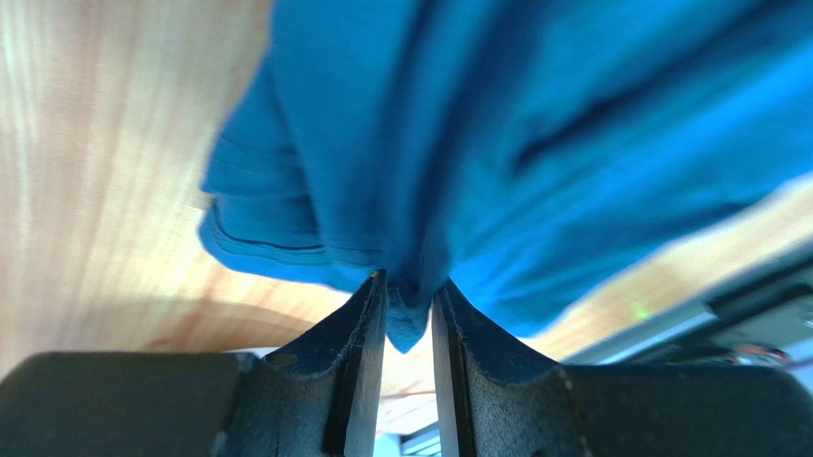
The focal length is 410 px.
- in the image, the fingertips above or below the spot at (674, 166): below
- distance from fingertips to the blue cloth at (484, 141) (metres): 0.056
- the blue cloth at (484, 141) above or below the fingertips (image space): above
